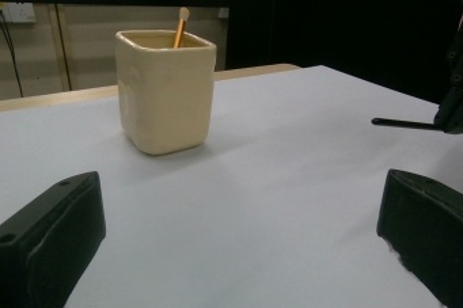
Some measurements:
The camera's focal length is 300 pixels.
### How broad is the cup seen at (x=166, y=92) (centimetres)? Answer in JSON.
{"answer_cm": 9.7}

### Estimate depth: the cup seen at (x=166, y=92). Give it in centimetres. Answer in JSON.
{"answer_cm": 26.9}

